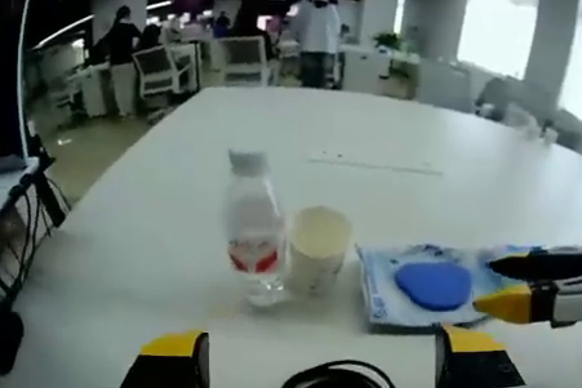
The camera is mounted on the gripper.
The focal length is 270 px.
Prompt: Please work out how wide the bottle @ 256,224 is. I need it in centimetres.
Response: Around 4.7 centimetres.

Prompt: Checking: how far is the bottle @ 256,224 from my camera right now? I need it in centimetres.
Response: Around 21.2 centimetres.

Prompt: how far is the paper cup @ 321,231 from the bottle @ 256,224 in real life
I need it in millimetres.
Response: Around 82 millimetres.

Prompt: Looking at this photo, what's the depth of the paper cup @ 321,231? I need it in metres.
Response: Around 0.274 metres.

